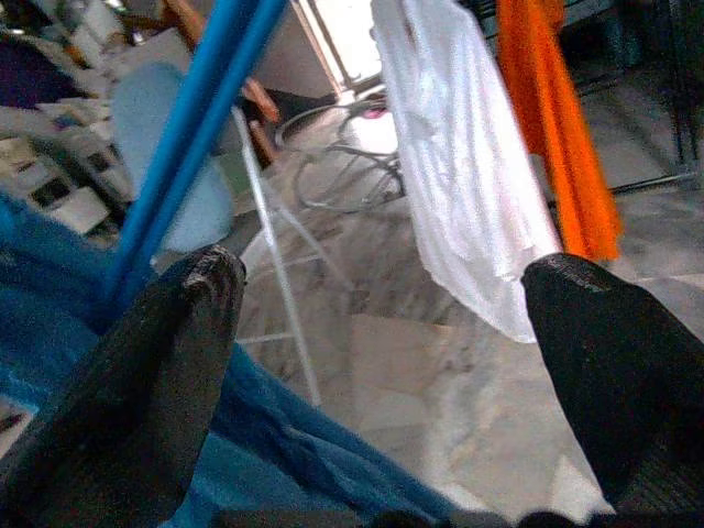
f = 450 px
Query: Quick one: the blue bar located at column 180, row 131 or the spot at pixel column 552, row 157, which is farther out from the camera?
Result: the spot at pixel column 552, row 157
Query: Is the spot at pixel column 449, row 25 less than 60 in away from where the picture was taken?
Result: yes
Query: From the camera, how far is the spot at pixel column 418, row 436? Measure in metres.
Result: ~0.905 m
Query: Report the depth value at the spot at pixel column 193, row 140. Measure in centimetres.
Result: ~9.6 cm
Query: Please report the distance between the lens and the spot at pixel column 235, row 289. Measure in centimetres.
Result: ~9.7 cm
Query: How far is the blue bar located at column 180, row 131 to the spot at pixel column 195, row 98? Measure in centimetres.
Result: ~0.8 cm
